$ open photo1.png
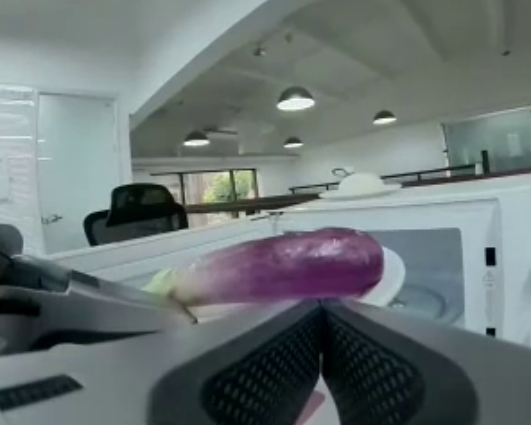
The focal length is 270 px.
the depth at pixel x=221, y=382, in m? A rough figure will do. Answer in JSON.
{"estimate_m": 0.07}
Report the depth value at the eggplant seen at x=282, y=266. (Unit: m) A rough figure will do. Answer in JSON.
{"estimate_m": 0.14}
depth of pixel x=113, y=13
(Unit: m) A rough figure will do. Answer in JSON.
{"estimate_m": 2.53}
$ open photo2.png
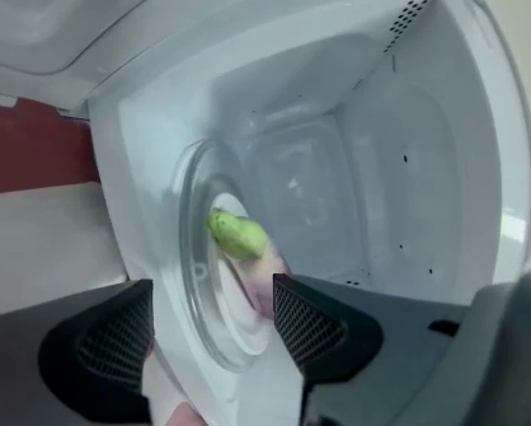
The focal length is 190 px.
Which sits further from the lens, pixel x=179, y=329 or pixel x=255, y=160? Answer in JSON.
{"estimate": "pixel x=255, y=160"}
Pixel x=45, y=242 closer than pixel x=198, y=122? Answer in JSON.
{"estimate": true}
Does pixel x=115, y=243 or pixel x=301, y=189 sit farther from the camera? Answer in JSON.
{"estimate": "pixel x=301, y=189"}
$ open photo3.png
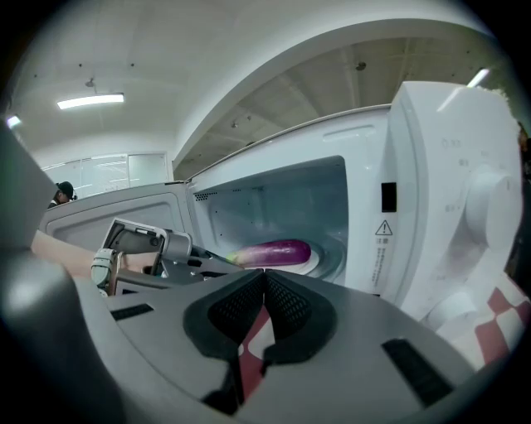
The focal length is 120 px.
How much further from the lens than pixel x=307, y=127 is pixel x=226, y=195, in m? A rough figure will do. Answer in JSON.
{"estimate_m": 0.24}
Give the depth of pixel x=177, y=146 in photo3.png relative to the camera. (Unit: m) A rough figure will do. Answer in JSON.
{"estimate_m": 2.28}
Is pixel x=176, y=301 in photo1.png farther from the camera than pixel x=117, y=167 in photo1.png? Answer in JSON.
{"estimate": false}
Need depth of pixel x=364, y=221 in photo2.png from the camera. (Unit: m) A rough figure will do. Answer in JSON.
{"estimate_m": 0.32}
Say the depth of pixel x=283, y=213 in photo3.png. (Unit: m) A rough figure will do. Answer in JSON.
{"estimate_m": 0.44}
